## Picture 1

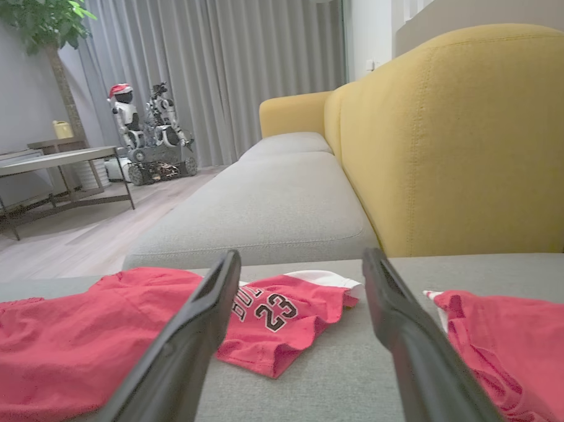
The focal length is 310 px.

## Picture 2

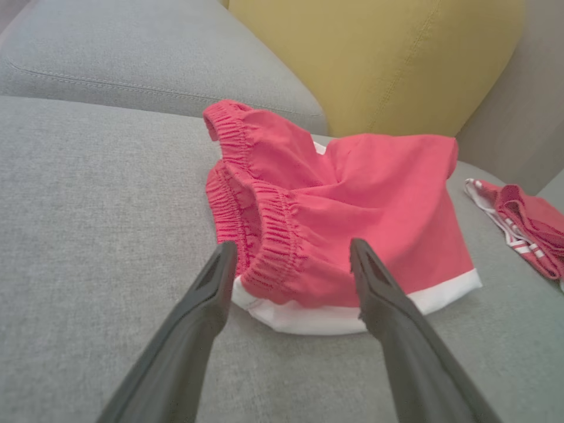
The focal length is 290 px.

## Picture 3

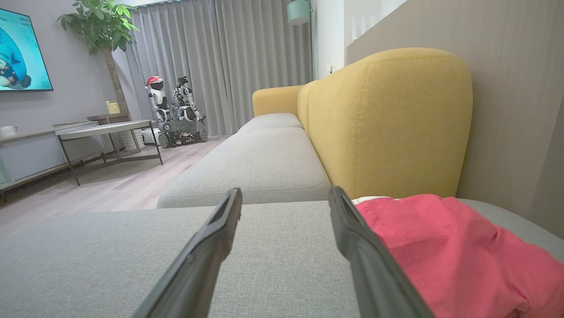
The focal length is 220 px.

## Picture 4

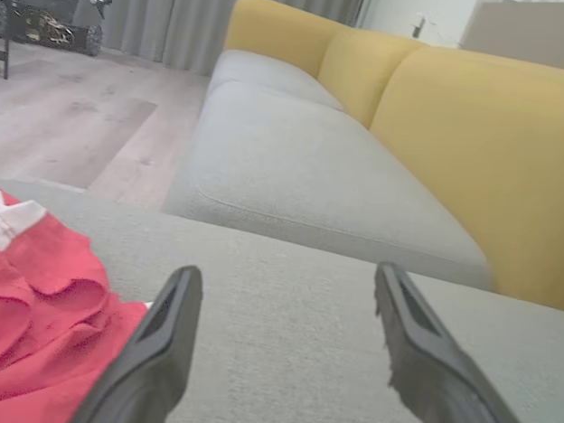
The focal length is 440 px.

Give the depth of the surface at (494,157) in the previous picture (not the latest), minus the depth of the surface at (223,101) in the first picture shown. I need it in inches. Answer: -126.1 inches
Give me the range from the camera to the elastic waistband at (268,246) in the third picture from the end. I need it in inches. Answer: 5.1 inches
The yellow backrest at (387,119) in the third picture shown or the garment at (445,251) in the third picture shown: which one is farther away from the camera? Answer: the yellow backrest
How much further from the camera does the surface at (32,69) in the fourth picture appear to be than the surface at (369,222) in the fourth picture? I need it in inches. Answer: 62.2 inches
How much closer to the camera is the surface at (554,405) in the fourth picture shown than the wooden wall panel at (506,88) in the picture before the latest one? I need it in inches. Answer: 3.8 inches
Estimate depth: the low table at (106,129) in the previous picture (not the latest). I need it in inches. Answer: 72.1 inches
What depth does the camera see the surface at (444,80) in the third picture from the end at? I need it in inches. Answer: 21.6 inches
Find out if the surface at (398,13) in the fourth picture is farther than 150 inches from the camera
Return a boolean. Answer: false
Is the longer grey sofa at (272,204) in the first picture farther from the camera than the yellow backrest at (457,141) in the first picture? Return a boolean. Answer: true
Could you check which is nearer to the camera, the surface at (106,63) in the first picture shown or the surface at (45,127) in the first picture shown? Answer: the surface at (45,127) in the first picture shown
